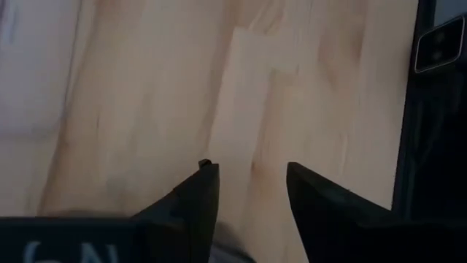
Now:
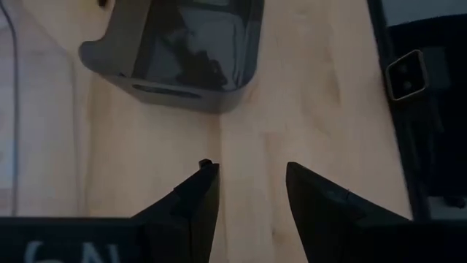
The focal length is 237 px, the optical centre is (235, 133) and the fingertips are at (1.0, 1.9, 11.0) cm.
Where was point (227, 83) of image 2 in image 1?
out of view
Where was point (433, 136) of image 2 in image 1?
[443, 116]
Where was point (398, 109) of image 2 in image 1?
[416, 84]
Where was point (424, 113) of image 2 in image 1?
[443, 90]
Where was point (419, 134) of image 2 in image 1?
[430, 112]
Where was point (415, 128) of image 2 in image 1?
[427, 106]
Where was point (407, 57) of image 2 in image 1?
[451, 23]
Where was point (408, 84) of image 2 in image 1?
[438, 54]
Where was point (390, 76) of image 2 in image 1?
[419, 46]
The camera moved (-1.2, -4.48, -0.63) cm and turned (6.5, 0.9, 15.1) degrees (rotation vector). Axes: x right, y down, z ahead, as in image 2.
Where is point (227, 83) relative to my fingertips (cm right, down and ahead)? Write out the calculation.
In image 1: out of view, so can't triangulate
Depth ≈ 20.3 cm
Right of the camera = (x - centre x) · depth / focal length = (227 - 235) · 20.3 / 237 = -0.7 cm
Down from the camera = (y - centre y) · depth / focal length = (83 - 133) · 20.3 / 237 = -4.3 cm
Offset = (right, down, depth) - fingertips = (-0.7, -4.3, 20.3) - (1.0, 1.9, 11.0) = (-1.7, -6.2, 9.3) cm
Is that point where the fingertips would close? no
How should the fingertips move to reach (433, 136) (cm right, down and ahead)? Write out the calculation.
In image 1: (443, 116)
Lens distortion: small
Corrected for the turn = (443, 116) rotated by (-6.5, -0.9, -15.1) degrees = (426, 91)
Shift in y = 91 - 136 = -45 px
Pixels from centre = 91 - 133 = -42 px
Depth = (focal length · move down - pixels from centre · move ahead) / shift = (237 · (-4.48) - (-42) · (-0.63)) / (-45) = (-1061.76 - 26.46) / (-45) = -1088.22 / (-45) = 24.2 cm
Right of the camera ≈ 20.6 cm
Down from the camera ≈ 0.3 cm
Offset = (right, down, depth) - fingertips = (20.6, 0.3, 24.2) - (1.0, 1.9, 11.0) = (19.6, -1.6, 13.2) cm
Is that point where the fingertips would close? no
